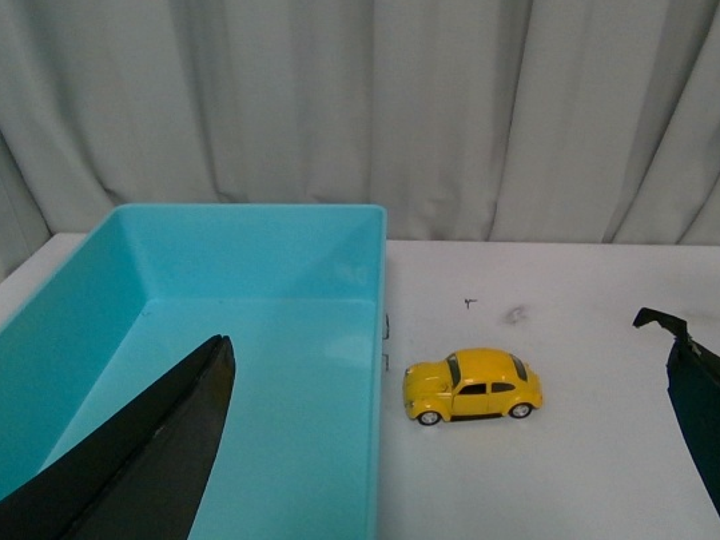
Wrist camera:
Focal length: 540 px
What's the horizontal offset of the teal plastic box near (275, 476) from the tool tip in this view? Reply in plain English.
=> For the fingers to line up with the teal plastic box near (275, 476), the hand should shift 87 mm left.
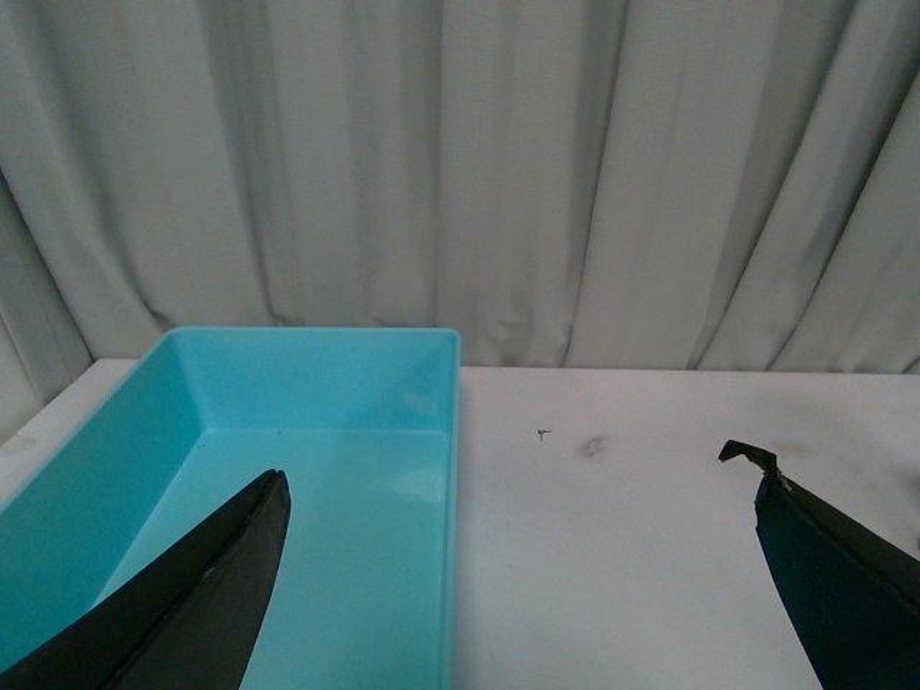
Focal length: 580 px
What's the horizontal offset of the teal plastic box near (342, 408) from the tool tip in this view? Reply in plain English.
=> For the fingers to line up with the teal plastic box near (342, 408), the hand should shift 110 mm left.
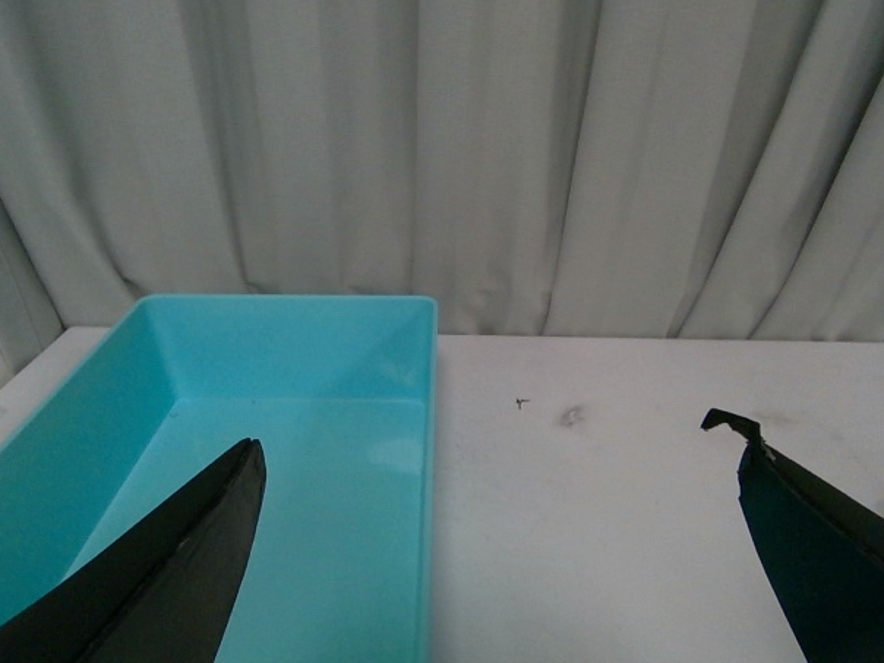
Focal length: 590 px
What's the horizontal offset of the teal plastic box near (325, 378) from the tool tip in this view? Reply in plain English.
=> For the fingers to line up with the teal plastic box near (325, 378), the hand should shift 104 mm left.
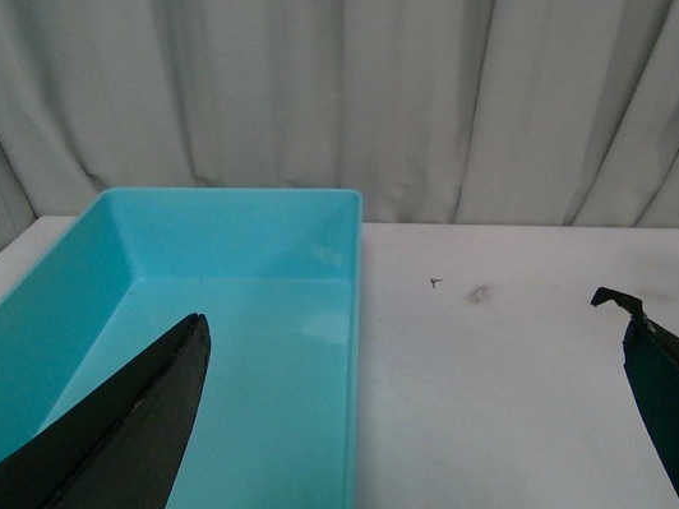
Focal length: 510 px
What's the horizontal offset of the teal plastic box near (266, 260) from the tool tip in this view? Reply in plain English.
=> For the fingers to line up with the teal plastic box near (266, 260), the hand should shift 101 mm left.
